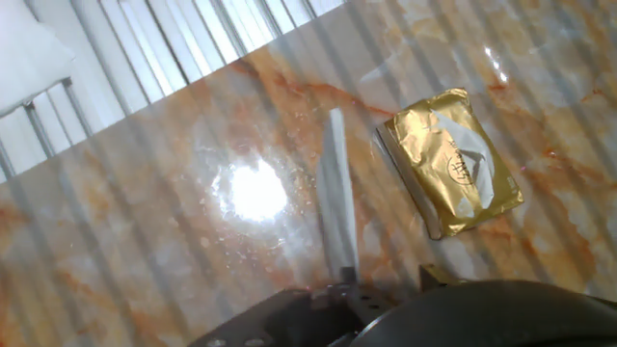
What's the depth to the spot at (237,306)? 0.450 m
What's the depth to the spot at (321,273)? 0.462 m
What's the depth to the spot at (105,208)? 0.454 m
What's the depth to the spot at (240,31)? 0.490 m
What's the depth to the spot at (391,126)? 0.442 m
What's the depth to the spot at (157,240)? 0.454 m
